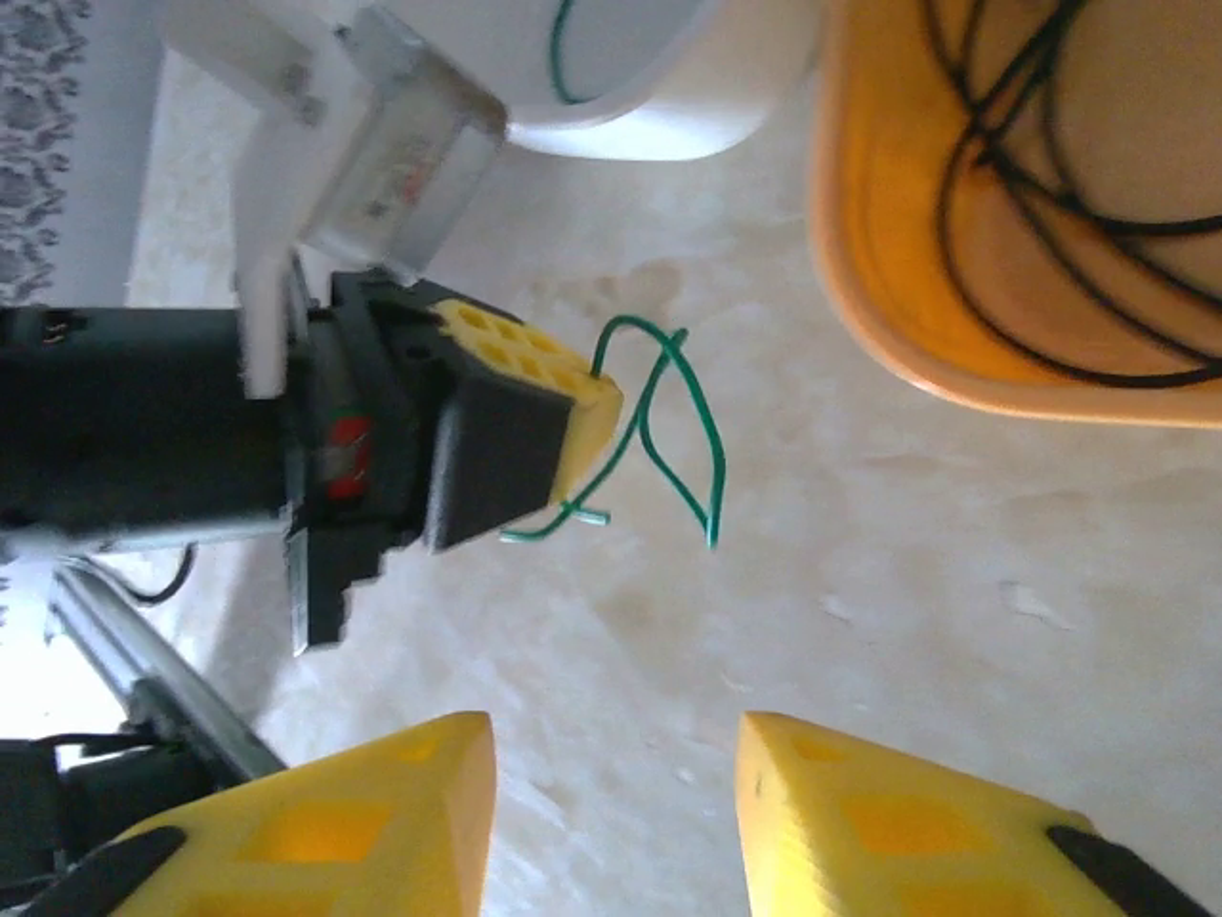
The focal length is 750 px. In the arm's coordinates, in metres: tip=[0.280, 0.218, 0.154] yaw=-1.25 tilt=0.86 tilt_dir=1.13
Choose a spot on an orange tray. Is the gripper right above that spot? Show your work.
Orange tray: at (850, 230)
Where the gripper would land: (950, 637)
Offset right in the image ≈ 0.001 m
Offset up in the image ≈ 0.092 m
Image right, in the arm's axes = (cos(yaw), sin(yaw)) = (cos(-1.25), sin(-1.25)) = (0.315, -0.949)
Image up, in the arm's axes = (-sin(yaw), cos(yaw)) = (0.949, 0.315)
Move = offset right · image right + offset up · image up = 0.001 · (0.315, -0.949) + 0.092 · (0.949, 0.315) = (0.088, 0.028) m
New position = tip + move = (0.280, 0.218) + (0.088, 0.028) = (0.368, 0.246) m
Length of the move = √(0.088² + 0.028²) = 0.092 m
Lined up (within 0.02 m)? 0.092 ≥ 0.02, so no
